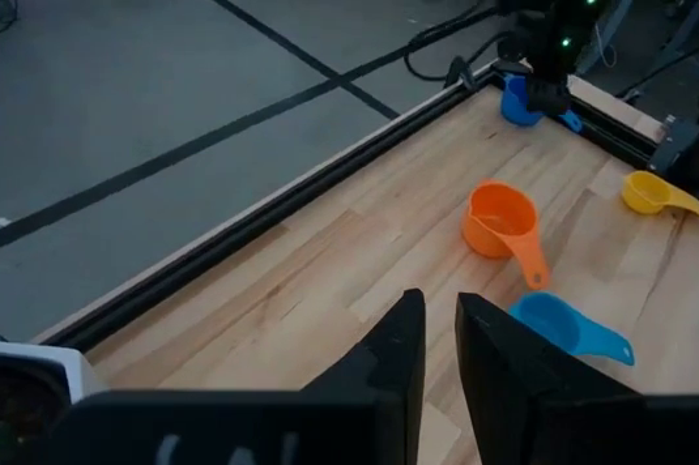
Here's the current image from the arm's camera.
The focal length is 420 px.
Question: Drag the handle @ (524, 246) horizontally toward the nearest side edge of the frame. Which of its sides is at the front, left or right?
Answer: Right.

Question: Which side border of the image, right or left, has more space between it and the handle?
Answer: Left.

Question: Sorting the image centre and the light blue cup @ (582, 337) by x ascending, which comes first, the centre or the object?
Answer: The centre.

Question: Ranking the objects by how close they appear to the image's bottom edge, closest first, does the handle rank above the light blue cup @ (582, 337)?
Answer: No.

